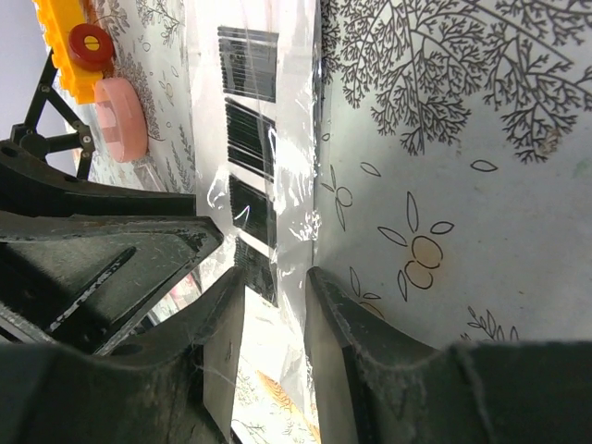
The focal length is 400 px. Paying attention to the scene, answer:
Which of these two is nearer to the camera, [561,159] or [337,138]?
[561,159]

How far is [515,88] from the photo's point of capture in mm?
79

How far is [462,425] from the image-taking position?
3.4 centimetres

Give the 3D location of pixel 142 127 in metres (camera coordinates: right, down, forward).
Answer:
(-0.098, -0.061, 0.252)

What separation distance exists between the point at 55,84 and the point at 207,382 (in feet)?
1.18

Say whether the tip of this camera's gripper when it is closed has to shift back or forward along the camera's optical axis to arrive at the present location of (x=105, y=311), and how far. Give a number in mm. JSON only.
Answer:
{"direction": "forward", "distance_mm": 22}

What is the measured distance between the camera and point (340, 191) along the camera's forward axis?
127 mm

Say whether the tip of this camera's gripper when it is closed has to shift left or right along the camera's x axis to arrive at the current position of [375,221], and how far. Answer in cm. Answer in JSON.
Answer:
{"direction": "right", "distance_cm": 3.1}

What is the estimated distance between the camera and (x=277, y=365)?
200mm

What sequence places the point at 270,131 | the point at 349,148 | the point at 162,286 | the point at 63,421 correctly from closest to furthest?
the point at 63,421 → the point at 349,148 → the point at 270,131 → the point at 162,286

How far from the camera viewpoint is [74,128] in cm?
35.1

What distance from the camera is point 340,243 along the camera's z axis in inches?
5.29

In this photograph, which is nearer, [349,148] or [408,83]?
[408,83]

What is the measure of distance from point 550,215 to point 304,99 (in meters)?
0.08

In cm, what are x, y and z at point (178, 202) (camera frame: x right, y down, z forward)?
(-5.8, -1.0, 19.2)

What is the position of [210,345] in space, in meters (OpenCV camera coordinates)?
(-0.018, 0.025, 0.081)

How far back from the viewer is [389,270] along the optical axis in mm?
120

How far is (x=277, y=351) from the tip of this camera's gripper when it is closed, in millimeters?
63

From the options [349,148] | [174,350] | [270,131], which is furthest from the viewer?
[270,131]

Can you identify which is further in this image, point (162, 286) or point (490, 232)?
point (162, 286)

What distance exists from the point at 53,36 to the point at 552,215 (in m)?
0.31

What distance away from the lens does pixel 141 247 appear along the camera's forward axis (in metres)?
0.16

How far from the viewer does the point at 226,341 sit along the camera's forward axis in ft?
0.34

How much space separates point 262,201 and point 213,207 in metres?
0.05

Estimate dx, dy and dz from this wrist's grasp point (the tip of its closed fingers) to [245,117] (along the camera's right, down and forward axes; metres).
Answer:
(-0.012, -0.061, 0.007)

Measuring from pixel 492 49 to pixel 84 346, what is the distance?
17.8 cm

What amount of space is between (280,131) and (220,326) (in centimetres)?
7.5
